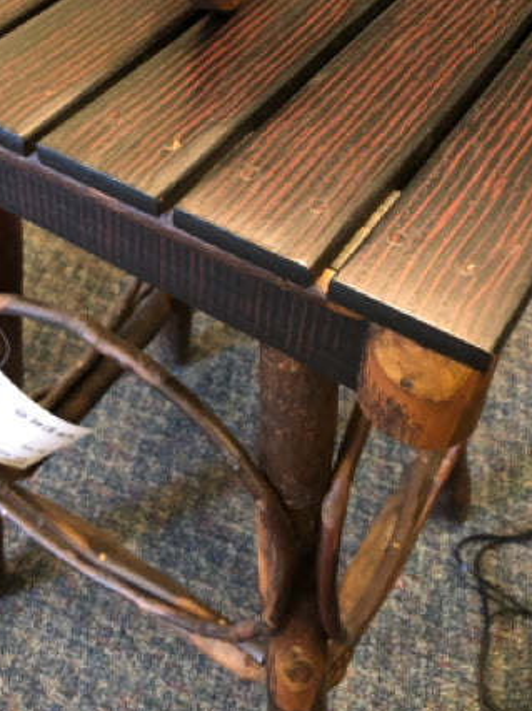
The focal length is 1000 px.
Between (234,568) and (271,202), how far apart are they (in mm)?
718

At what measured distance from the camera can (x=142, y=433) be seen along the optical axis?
49.9 inches

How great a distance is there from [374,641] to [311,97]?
0.70 metres

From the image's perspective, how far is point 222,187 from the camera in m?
0.51

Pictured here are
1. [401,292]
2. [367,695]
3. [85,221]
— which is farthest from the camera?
[367,695]

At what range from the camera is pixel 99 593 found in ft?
3.66

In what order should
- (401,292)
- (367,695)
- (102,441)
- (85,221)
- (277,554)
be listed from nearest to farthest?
(401,292) < (85,221) < (277,554) < (367,695) < (102,441)

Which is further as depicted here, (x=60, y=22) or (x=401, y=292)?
(x=60, y=22)

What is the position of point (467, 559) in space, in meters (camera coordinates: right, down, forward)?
(0.23, 0.23, 1.17)

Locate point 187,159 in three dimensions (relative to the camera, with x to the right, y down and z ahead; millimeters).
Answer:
(-41, -103, 522)

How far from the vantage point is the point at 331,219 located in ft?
1.64

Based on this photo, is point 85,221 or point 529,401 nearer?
point 85,221

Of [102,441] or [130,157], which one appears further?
[102,441]

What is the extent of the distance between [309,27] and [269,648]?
0.48 m

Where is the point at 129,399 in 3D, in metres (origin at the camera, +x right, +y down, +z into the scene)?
(-0.18, 0.06, 1.30)

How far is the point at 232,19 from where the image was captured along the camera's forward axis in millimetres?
621

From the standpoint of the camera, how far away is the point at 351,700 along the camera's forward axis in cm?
106

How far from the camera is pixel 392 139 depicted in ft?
1.79

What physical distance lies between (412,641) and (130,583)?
38cm

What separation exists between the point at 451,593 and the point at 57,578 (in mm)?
439

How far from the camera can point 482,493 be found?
1.23 metres

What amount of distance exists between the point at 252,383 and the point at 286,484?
625 millimetres

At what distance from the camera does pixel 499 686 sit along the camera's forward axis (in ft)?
3.51
